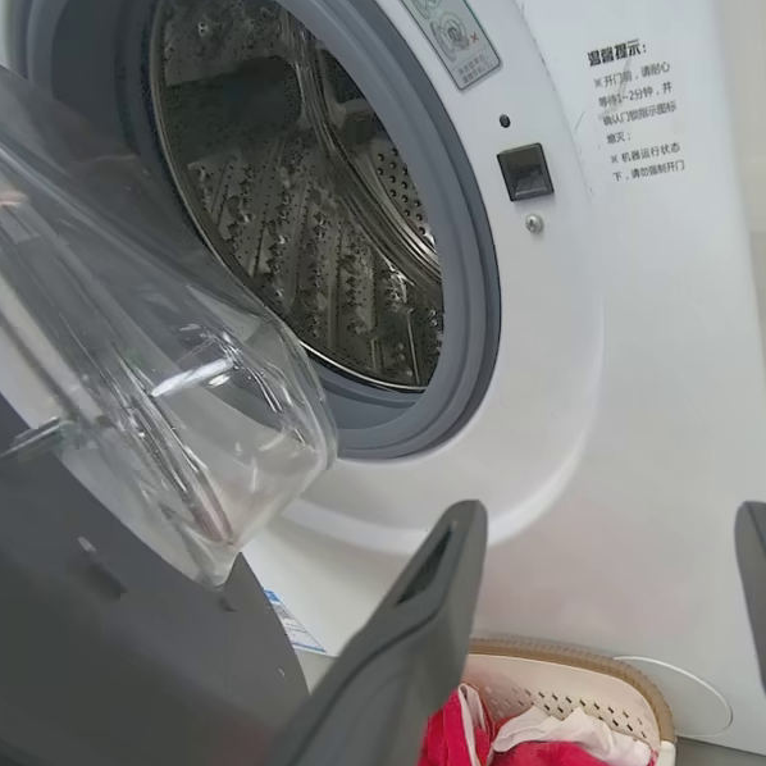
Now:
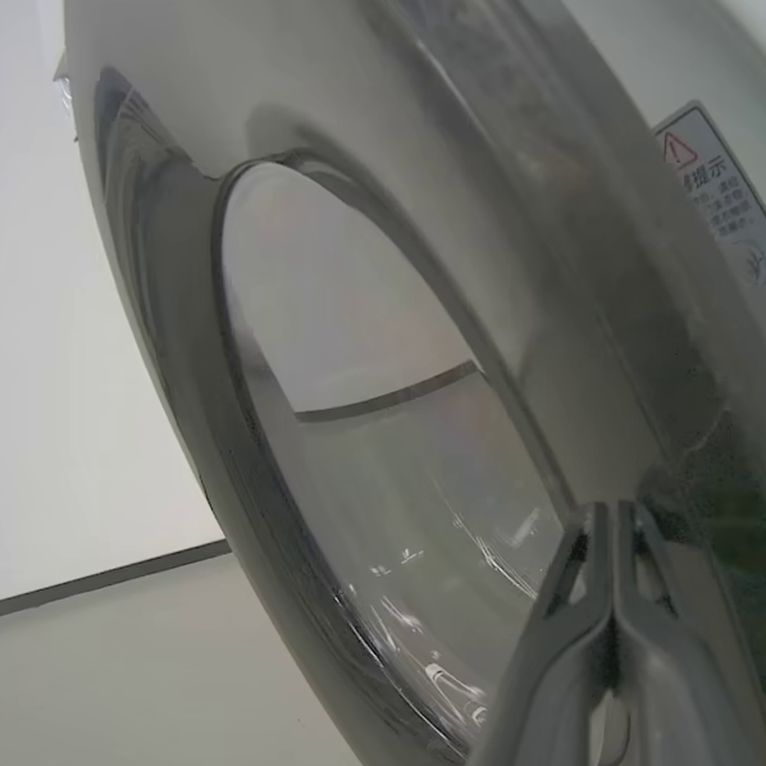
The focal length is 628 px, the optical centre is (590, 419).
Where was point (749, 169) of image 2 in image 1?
out of view
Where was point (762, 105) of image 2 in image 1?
out of view
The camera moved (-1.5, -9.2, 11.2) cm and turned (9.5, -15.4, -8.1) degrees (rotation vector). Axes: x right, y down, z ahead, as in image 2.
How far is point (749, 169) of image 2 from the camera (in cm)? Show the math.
Match in image 1: out of view, so can't triangulate
Estimated depth ≈ 15.9 cm
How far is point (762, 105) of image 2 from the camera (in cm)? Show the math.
Match in image 1: out of view, so can't triangulate
Estimated depth ≈ 14.6 cm
